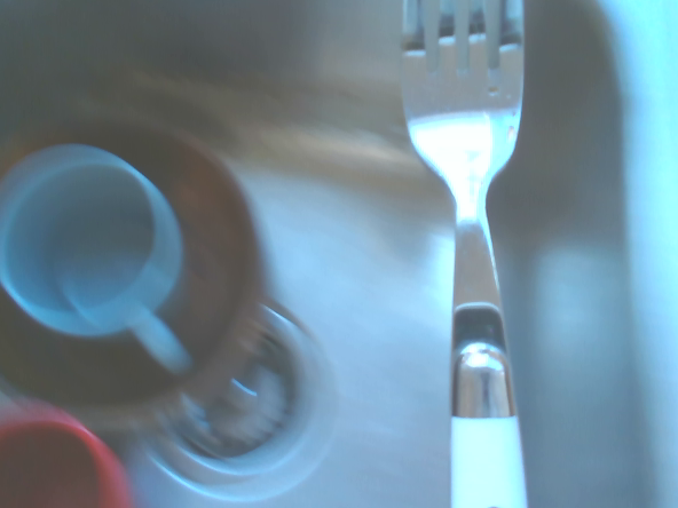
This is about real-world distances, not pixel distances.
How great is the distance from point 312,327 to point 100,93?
232mm

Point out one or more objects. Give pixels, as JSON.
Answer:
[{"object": "drain", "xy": [250, 414]}, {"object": "fork", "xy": [470, 204]}]

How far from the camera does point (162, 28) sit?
502 mm

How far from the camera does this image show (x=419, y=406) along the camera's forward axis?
0.445 metres

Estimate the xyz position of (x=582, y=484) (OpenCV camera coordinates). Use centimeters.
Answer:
(14.7, 14.0, 42.2)

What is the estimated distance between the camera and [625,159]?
461mm

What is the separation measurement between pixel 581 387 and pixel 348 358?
148 millimetres

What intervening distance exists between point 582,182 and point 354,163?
0.155 meters

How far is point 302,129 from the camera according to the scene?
496mm

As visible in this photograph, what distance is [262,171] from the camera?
19.24 inches

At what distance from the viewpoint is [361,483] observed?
1.421 feet

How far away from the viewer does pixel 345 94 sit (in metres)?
0.496

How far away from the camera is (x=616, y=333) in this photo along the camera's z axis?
0.443 metres

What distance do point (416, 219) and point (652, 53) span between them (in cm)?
19.0

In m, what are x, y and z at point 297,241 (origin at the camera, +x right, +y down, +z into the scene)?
(-0.029, -0.008, 0.475)
